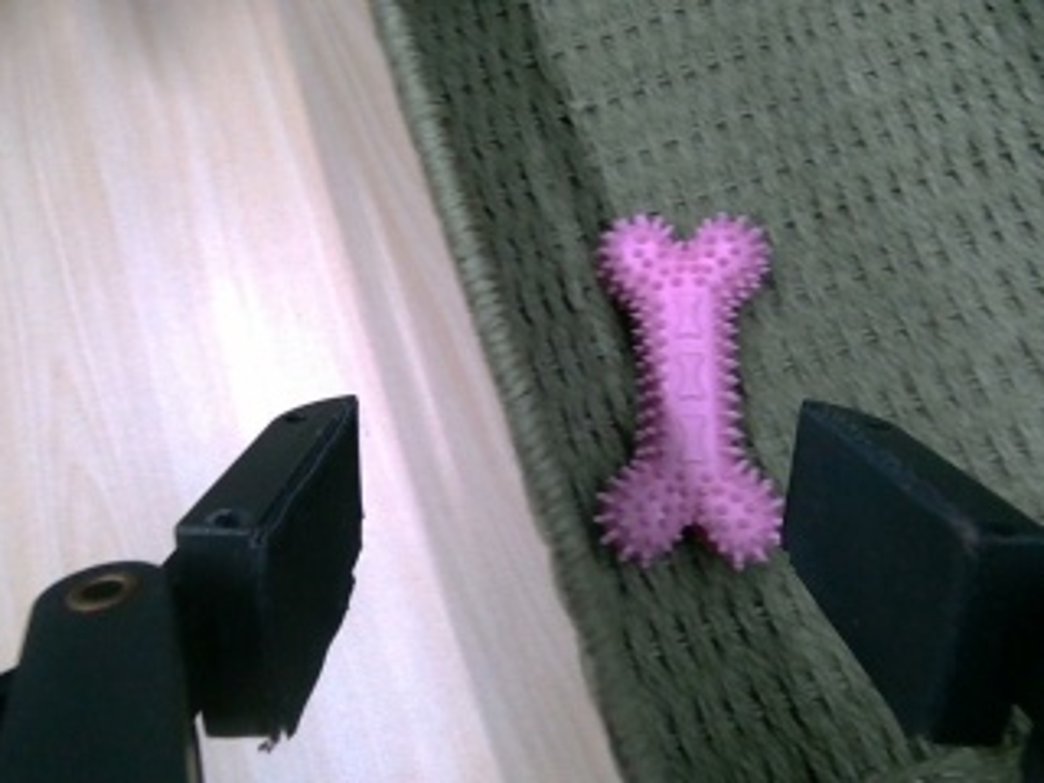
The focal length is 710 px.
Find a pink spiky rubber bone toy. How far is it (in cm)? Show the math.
Pixel: (690, 481)
Endpoints: (689, 523), (693, 235)
Size in the image = sqrt((693 - 689)^2 + (523 - 235)^2) = 288 px
Actual size ≈ 9.6 cm
Distance from the camera = focal length * actual size / size in the image = 710 * 9.6 / 288 = 23.7 cm
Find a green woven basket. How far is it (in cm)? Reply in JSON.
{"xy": [951, 141], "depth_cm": 27.0}
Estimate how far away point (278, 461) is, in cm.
8.3
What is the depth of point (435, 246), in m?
0.282
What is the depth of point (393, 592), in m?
0.256
